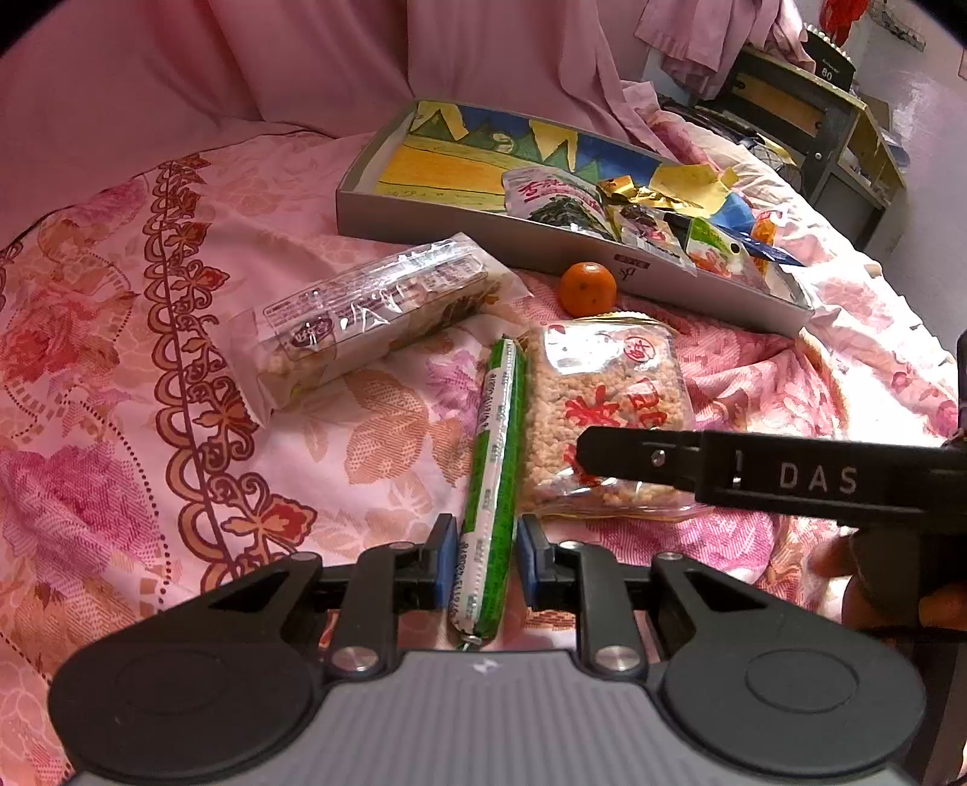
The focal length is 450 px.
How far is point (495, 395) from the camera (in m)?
0.191
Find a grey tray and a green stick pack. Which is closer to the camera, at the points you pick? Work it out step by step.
Grey tray: at (422, 227), depth ≈ 24.6 cm
Green stick pack: at (493, 477), depth ≈ 16.1 cm
Compare the depths: 16.1 < 24.6
Closer: green stick pack
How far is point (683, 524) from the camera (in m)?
0.181
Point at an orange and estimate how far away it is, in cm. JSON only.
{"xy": [586, 287], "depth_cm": 24.2}
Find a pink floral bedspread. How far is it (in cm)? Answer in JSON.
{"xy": [121, 375], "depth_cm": 15.6}
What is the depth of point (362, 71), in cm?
41.5
